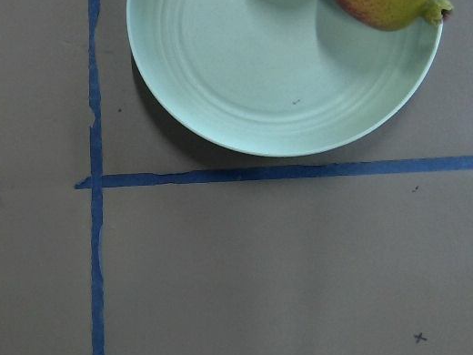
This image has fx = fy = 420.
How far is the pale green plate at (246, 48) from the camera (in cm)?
30.4
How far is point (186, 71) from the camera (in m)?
0.331
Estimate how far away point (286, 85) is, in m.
0.326
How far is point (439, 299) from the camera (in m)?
0.306
